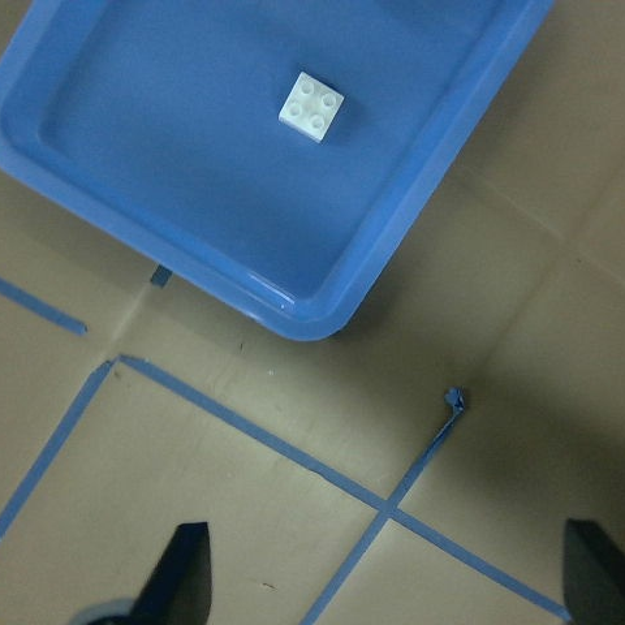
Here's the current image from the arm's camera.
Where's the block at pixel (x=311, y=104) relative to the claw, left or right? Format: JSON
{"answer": "left"}
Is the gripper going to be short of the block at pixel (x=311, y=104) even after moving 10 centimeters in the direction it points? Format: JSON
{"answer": true}
